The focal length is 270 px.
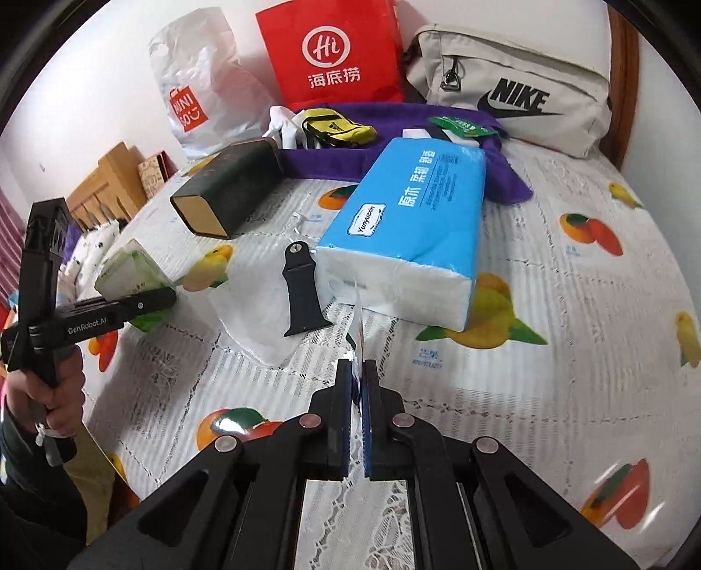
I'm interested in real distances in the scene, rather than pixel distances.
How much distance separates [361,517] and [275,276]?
0.18 meters

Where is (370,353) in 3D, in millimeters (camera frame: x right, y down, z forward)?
(9, 34, 163)

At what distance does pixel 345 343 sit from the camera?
16.9 cm

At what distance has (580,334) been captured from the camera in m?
0.14

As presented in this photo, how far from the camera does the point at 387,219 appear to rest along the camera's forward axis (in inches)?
5.71

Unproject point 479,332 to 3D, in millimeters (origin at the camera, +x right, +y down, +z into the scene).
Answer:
(78, 21, 158)

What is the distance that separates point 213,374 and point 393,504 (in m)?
0.15

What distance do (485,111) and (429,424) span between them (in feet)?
1.42

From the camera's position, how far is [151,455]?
0.13 metres

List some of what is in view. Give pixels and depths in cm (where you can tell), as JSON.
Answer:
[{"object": "large blue tissue pack", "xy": [416, 210], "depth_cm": 14.5}, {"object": "red paper bag", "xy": [332, 52]}, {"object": "yellow pouch", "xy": [337, 127], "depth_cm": 32.8}, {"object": "purple towel", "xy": [386, 118], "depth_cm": 37.5}, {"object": "small green packet", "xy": [460, 125], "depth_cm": 27.3}, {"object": "white shopping bag", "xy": [202, 96], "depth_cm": 32.3}]

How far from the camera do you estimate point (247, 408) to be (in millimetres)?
152

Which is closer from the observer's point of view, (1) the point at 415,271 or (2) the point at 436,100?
(1) the point at 415,271

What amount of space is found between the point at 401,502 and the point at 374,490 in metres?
0.02

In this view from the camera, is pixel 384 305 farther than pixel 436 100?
No

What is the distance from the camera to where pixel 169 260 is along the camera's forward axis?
0.871 feet

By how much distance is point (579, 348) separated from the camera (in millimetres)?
135

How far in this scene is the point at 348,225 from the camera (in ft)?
0.49

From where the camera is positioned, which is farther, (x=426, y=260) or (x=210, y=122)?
(x=210, y=122)
